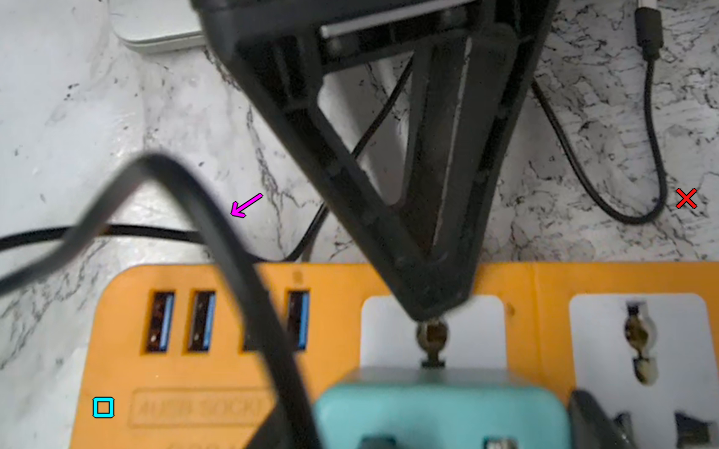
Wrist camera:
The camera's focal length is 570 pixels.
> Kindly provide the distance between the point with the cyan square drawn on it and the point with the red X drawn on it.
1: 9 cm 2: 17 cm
2
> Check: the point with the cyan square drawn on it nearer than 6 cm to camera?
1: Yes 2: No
2
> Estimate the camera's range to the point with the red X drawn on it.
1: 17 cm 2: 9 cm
1
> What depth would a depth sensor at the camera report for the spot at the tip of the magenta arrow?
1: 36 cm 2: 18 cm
2
